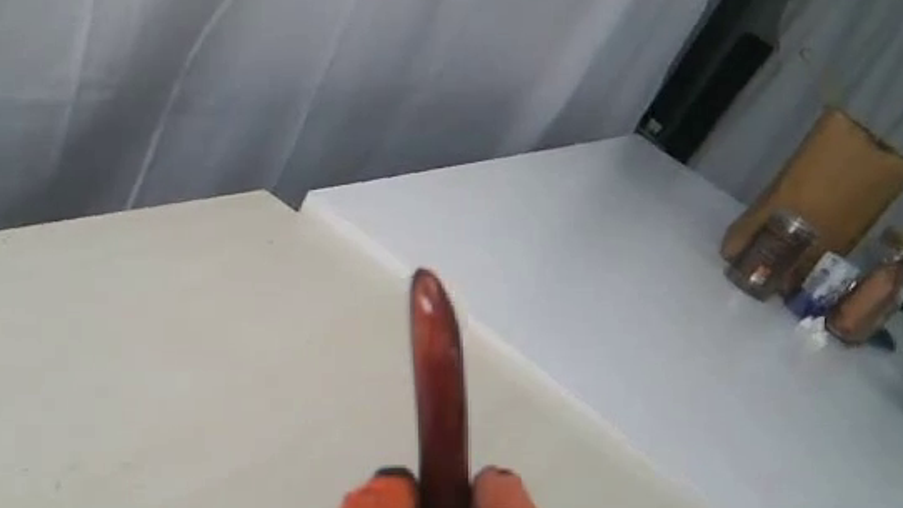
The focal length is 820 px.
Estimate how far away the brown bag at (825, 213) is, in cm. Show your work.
Physical size ≈ 14.2 cm
Endpoints: (777, 174), (859, 241)
Size in the image = sqrt((859 - 777)^2 + (241 - 174)^2) = 106 px
Distance = focal length * physical size / size in the image = 820 * 14.2 / 106 = 109.8 cm
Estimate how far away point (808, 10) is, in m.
2.854
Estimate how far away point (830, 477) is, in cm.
73.1
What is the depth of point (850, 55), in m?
2.735
